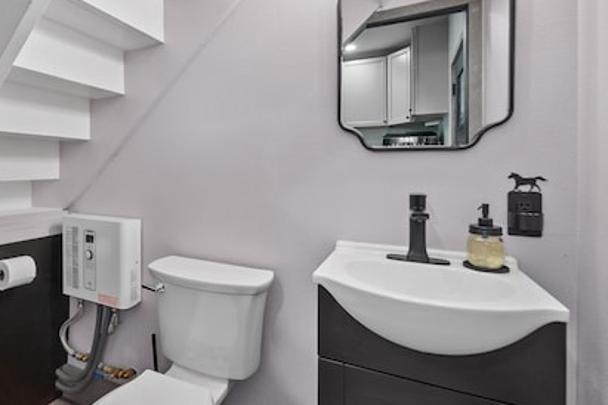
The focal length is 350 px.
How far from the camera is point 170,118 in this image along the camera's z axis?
1.47 metres

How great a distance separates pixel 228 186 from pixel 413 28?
34.3 inches

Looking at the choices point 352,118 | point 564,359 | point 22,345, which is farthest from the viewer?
point 22,345

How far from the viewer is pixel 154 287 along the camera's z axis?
135 centimetres

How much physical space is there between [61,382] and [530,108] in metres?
2.27

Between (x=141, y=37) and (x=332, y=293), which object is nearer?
(x=332, y=293)

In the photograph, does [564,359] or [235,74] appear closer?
[564,359]

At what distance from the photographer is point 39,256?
1528 mm

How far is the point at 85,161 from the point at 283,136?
1.09 metres

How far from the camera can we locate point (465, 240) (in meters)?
1.21

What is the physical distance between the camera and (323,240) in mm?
1320

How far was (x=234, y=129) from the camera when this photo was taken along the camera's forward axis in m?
1.38

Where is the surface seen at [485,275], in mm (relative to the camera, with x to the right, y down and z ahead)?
(456, 186, 1043)

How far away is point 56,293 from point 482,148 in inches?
78.5

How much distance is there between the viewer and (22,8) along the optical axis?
2.53 feet

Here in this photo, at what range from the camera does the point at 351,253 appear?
119 cm

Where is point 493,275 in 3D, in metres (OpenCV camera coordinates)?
(0.47, 0.18, 1.04)

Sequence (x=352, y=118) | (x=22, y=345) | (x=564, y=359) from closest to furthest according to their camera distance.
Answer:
(x=564, y=359)
(x=352, y=118)
(x=22, y=345)

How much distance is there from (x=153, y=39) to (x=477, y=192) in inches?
53.9

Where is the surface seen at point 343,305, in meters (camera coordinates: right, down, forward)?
(0.08, 0.25, 0.90)

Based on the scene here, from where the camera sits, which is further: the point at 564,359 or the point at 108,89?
the point at 108,89

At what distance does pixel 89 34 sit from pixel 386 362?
1.62 meters

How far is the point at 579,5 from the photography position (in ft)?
3.54
